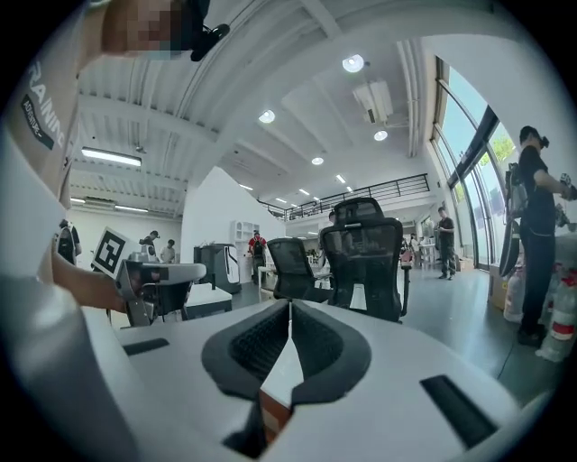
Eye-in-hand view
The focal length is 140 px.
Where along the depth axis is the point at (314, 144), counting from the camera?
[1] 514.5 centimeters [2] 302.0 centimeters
1

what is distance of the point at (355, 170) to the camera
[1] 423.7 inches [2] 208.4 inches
2

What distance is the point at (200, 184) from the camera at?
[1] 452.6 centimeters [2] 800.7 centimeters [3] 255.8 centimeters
3

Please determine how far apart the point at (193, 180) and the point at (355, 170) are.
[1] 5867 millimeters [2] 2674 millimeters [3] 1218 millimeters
1

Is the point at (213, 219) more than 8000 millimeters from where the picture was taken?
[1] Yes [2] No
2

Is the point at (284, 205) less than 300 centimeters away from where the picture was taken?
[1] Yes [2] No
2

